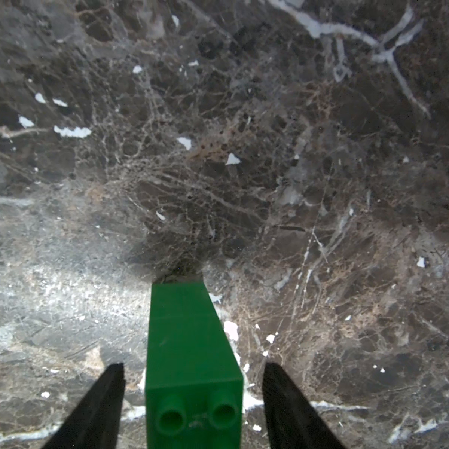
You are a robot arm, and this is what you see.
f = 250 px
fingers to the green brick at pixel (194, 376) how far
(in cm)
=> 1.7 cm.
